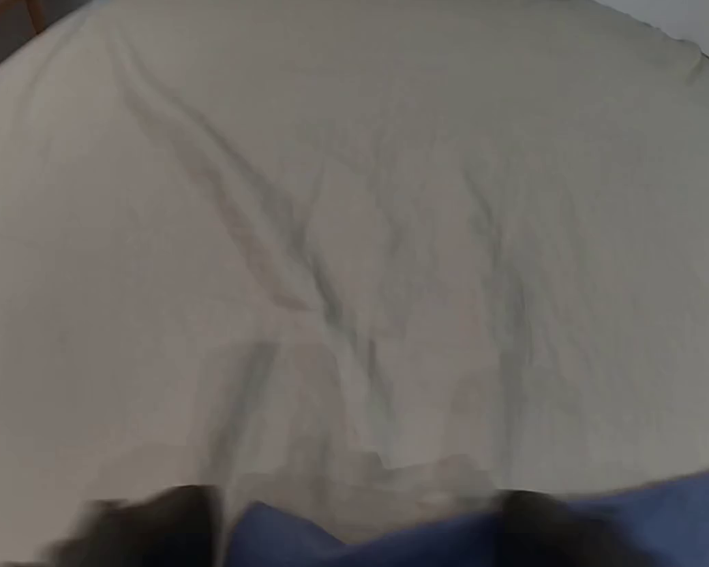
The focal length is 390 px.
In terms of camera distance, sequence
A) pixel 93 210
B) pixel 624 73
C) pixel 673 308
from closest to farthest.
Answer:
pixel 673 308 → pixel 93 210 → pixel 624 73

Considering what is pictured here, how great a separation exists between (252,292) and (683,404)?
0.20 m

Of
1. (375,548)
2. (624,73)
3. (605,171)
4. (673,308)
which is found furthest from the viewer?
(624,73)

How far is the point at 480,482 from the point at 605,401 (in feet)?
0.21

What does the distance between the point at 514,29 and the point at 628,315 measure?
40.3cm

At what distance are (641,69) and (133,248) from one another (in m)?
0.62

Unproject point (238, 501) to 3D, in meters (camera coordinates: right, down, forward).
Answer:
(-0.038, 0.070, 0.109)

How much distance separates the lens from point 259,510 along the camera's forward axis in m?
0.11

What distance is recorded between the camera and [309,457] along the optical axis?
4.68 inches

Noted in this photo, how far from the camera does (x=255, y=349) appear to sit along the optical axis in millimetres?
141

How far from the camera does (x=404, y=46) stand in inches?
12.27

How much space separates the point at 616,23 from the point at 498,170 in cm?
74.5

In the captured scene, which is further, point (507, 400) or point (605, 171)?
point (605, 171)

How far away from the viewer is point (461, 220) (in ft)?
0.60

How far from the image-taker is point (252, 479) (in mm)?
114

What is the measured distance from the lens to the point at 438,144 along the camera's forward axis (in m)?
0.22

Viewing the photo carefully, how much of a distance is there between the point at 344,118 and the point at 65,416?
21.8 centimetres

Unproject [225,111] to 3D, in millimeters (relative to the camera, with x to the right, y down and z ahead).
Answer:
(-86, -116, 236)

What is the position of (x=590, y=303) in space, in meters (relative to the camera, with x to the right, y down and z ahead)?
(0.110, 0.008, 0.160)

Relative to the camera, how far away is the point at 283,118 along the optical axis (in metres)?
0.23

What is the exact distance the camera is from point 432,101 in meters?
0.25

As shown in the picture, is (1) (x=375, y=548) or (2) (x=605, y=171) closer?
(1) (x=375, y=548)

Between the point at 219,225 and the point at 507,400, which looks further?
the point at 219,225
